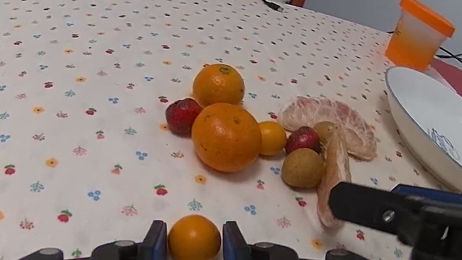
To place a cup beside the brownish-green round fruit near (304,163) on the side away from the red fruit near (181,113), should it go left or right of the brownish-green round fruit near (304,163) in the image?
Right.
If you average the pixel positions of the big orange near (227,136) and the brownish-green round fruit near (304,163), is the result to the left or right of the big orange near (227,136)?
Right.
